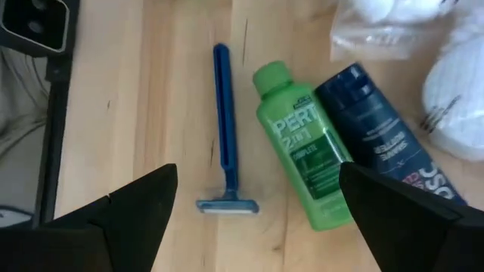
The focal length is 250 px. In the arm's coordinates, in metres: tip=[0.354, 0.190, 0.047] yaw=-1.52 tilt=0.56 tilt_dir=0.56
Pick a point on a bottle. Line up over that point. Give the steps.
Bottle: at (311, 151)
Where the gripper would land: (281, 173)
Error right in the picture ≈ 0.020 m
Error up in the picture ≈ 0.013 m
Picture right, in the arm's axes = (cos(yaw), sin(yaw)) = (cos(-1.52), sin(-1.52)) = (0.051, -0.999)
Picture up, in the arm's axes = (-sin(yaw), cos(yaw)) = (0.999, 0.051)
Move = error right × picture right + error up × picture up = 0.020 × (0.051, -0.999) + 0.013 × (0.999, 0.051) = (0.014, -0.019) m
New position = tip + move = (0.354, 0.190) + (0.014, -0.019) = (0.368, 0.171) m
Distance to move = √(0.014² + (-0.019)²) = 0.024 m
Lined up to begin with (within 0.02 m)? 0.024 ≥ 0.02, so no
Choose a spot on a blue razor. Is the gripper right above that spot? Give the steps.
Blue razor: at (225, 205)
Where the gripper would land: (281, 173)
Error right in the picture ≈ -0.031 m
Error up in the picture ≈ -0.018 m
Picture right, in the arm's axes = (cos(yaw), sin(yaw)) = (cos(-1.52), sin(-1.52)) = (0.051, -0.999)
Picture up, in the arm's axes = (-sin(yaw), cos(yaw)) = (0.999, 0.051)
Move = error right × picture right + error up × picture up = -0.031 × (0.051, -0.999) + (-0.018) × (0.999, 0.051) = (-0.020, 0.030) m
New position = tip + move = (0.354, 0.190) + (-0.020, 0.030) = (0.334, 0.220) m
Distance to move = √((-0.020)² + 0.030²) = 0.036 m
Lined up (within 0.02 m)? 0.036 ≥ 0.02, so no
